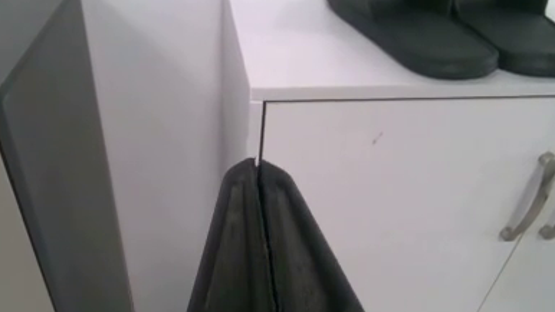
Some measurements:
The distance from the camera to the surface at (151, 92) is 62.7 centimeters.
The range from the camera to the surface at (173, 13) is 57.6 centimeters.
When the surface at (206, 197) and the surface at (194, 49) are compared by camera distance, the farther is the surface at (206, 197).
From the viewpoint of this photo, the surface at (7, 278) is 41.2 centimeters away.
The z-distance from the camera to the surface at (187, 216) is 75.7 centimeters.
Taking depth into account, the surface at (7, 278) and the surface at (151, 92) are 30.6 centimeters apart.
